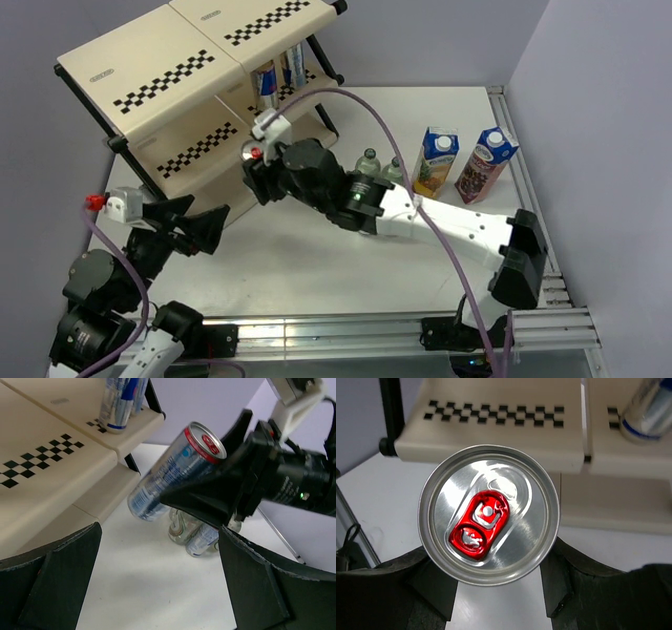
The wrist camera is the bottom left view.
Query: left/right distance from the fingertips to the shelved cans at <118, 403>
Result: left 0.080m
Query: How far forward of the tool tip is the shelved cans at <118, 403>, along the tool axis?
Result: 0.269m
